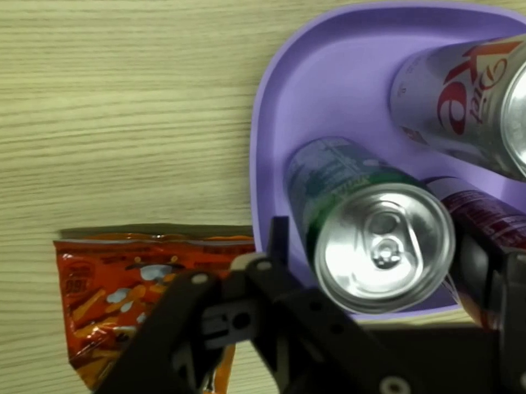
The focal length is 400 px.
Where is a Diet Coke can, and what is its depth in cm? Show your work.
Location: (511, 106)
Edge pixels: (513, 36), (513, 179)
Apparent size = 179 - 36 = 143 px
Real size ≈ 5.3 cm
Depth = focal length × real size / apparent size = 400 × 5.3 / 143 = 14.8 cm
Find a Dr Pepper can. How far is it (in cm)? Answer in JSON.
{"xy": [511, 227], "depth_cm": 18.2}
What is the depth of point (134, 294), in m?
0.22
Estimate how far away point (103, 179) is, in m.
0.23
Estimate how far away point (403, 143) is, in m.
0.25
